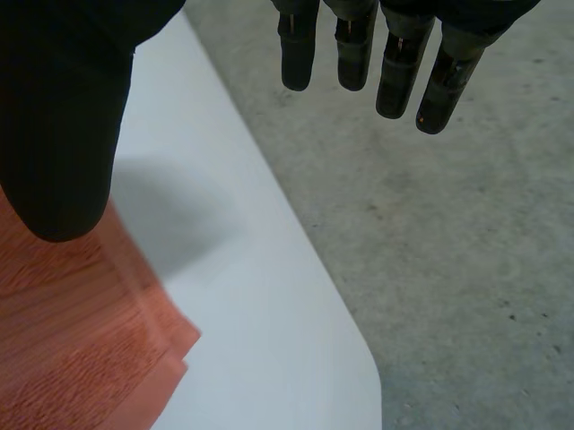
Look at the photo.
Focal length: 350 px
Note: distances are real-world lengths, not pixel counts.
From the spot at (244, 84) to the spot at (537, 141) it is 404 mm.
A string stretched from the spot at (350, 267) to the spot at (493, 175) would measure 236 mm.
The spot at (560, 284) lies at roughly 477 mm from the camera.
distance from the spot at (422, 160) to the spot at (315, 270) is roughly 214 mm
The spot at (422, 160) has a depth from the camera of 487 mm.
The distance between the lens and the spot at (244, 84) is 525 mm.
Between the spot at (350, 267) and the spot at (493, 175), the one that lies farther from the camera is the spot at (350, 267).
